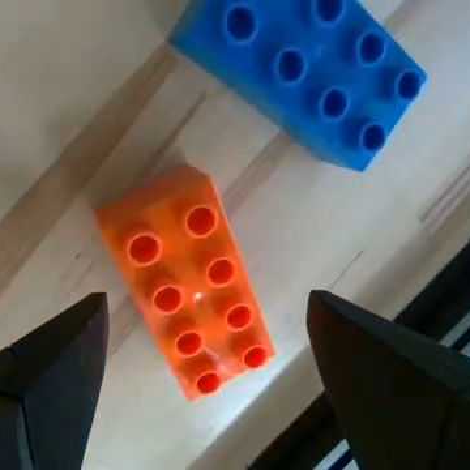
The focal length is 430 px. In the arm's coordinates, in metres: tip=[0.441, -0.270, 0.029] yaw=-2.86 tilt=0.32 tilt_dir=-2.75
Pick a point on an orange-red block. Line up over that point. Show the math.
Orange-red block: pixel (166, 233)
Spot straight below the gripper: (197, 288)
Error right in the image ~ -0.009 m
Error up in the image ~ 0.017 m
Image right, in the arm's axes = (cos(yaw), sin(yaw)) = (cos(-2.86), sin(-2.86)) = (-0.961, -0.278)
Image up, in the arm's axes = (-sin(yaw), cos(yaw)) = (0.278, -0.961)
Move = error right * image right + error up * image up = -0.009 * (-0.961, -0.278) + 0.017 * (0.278, -0.961) = (0.013, -0.014) m
Goal = tip + move = (0.441, -0.270) + (0.013, -0.014) = (0.454, -0.284) m
Distance to move = sqrt(0.013**2 + (-0.014)**2) = 0.019 m
Already lined up (within 0.02 m)? 0.019 < 0.02, so yes
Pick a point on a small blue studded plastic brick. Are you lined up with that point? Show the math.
Small blue studded plastic brick: pixel (308, 58)
Spot straight below the gripper: (197, 288)
Error right in the image ~ 0.028 m
Error up in the image ~ 0.062 m
Image right, in the arm's axes = (cos(yaw), sin(yaw)) = (cos(-2.86), sin(-2.86)) = (-0.961, -0.278)
Image up, in the arm's axes = (-sin(yaw), cos(yaw)) = (0.278, -0.961)
Move = error right * image right + error up * image up = 0.028 * (-0.961, -0.278) + 0.062 * (0.278, -0.961) = (-0.010, -0.067) m
Goal = tip + move = (0.441, -0.270) + (-0.010, -0.067) = (0.431, -0.337) m
Distance to move = sqrt((-0.010)**2 + (-0.067)**2) = 0.068 m
Lined up (within 0.02 m)? 0.068 >= 0.02, so no
